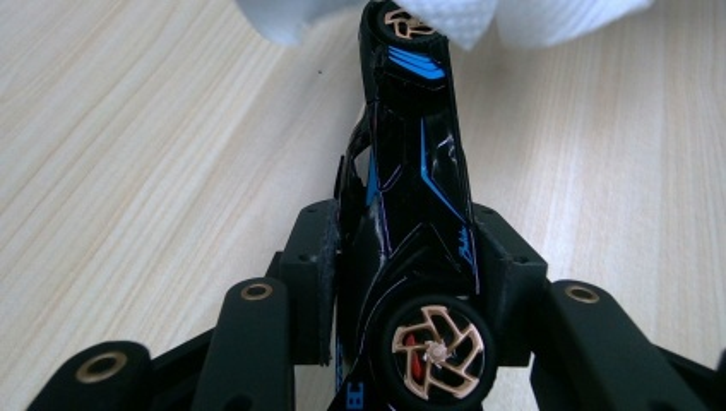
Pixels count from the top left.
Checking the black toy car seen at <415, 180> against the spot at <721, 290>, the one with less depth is the black toy car seen at <415, 180>.
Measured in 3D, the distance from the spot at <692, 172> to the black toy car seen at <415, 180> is 13.9 cm.
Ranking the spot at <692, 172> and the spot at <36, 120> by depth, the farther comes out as the spot at <36, 120>.
